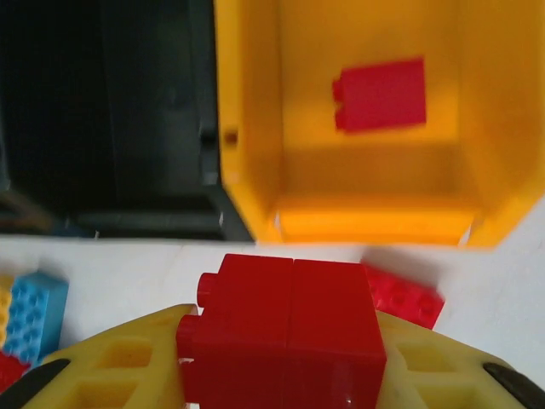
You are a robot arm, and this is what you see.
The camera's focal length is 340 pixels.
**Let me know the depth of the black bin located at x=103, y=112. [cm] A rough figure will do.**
22 centimeters

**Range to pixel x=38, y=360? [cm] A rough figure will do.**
25 centimeters

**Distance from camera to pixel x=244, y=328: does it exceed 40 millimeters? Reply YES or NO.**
YES

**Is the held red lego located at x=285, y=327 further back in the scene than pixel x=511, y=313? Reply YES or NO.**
NO

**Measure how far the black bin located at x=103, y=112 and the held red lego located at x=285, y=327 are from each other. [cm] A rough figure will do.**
21 centimeters

